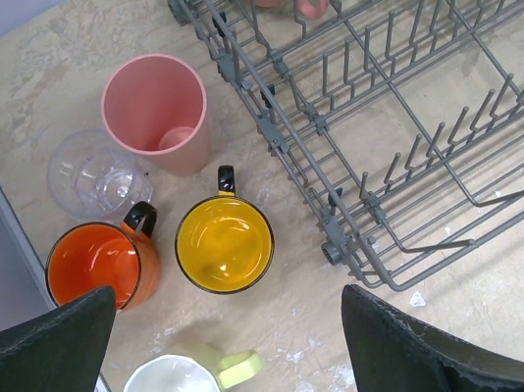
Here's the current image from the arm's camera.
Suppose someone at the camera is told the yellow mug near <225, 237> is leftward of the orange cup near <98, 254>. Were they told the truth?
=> No
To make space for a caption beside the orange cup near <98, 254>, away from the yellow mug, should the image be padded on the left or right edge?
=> Left
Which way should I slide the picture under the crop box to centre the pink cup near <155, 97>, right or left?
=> Right
